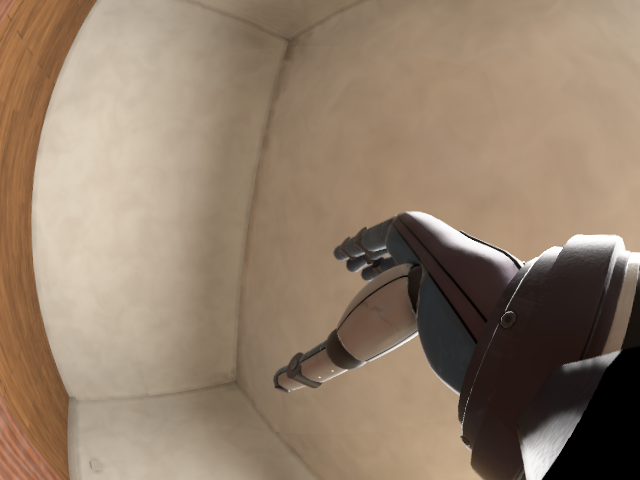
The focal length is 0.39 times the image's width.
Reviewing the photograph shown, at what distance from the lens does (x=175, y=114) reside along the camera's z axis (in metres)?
2.118

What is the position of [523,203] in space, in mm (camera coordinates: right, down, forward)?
(1020, -183, 934)

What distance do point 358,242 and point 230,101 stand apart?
305.9 centimetres

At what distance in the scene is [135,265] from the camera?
218.1 cm

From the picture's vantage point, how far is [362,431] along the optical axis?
156.3 cm

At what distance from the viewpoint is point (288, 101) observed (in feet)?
8.321

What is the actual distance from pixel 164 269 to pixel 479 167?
9.981 ft

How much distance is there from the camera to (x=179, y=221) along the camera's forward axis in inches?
96.49

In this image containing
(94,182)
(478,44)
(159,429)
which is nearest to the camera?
(478,44)

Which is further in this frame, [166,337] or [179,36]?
[166,337]

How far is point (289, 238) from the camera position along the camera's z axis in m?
2.357

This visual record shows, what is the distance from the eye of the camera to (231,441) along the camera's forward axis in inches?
85.79

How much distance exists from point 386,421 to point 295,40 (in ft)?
13.993

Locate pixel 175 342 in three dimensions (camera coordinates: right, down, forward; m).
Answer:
(-1.870, 1.327, 2.630)

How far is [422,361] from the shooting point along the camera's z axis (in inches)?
51.26

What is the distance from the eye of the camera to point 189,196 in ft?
8.102

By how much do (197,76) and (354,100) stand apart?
1.846 m

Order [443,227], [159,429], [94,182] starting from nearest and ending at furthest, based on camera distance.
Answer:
1. [443,227]
2. [94,182]
3. [159,429]

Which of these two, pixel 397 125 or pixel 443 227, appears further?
pixel 397 125

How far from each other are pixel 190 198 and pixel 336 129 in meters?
1.743

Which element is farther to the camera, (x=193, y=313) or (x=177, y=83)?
(x=193, y=313)

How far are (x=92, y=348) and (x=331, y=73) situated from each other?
4.069 m

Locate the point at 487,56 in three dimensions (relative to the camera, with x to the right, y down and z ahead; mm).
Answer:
(1037, -1136, 975)
